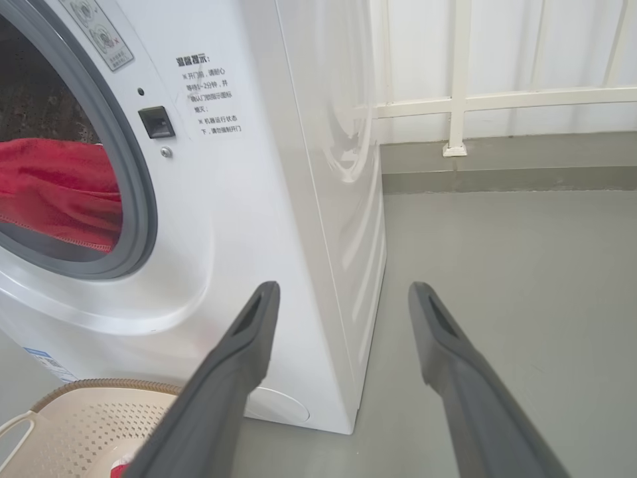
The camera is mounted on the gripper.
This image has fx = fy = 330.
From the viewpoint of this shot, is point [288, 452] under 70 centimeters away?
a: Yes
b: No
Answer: a
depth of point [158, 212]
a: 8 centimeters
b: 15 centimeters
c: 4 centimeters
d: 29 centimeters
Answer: d
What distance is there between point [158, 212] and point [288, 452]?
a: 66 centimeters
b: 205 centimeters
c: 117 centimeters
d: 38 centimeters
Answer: d
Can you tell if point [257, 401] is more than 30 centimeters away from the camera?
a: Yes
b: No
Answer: a
